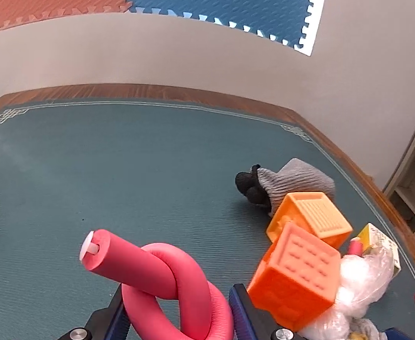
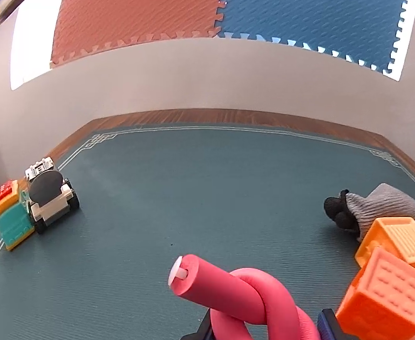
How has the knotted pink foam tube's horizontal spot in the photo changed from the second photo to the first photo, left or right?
left
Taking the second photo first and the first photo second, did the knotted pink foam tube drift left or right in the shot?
left
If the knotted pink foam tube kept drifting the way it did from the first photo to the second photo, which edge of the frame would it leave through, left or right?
right
